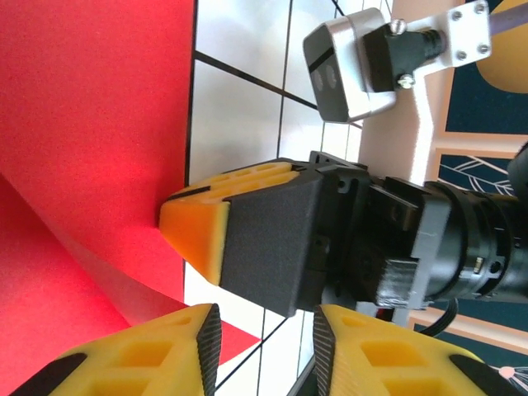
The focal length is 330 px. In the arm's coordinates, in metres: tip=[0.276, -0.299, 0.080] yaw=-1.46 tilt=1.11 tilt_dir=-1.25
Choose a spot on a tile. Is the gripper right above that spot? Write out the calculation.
Tile: at (239, 32)
Going straight down, the gripper lands at: (103, 266)
Gap right in the picture: about 0.099 m
Gap up in the picture: about 0.099 m
Picture right, in the arm's axes = (cos(yaw), sin(yaw)) = (cos(-1.46), sin(-1.46)) = (0.111, -0.994)
Picture up, in the arm's axes = (-sin(yaw), cos(yaw)) = (0.994, 0.111)
Move = gap right * picture right + gap up * picture up = 0.099 * (0.111, -0.994) + 0.099 * (0.994, 0.111) = (0.109, -0.087) m
Target = tip + move = (0.276, -0.299) + (0.109, -0.087) = (0.385, -0.386) m
Distance to move = sqrt(0.109^2 + (-0.087)^2) = 0.139 m
Lined up (within 0.02 m)? 0.139 >= 0.02, so no
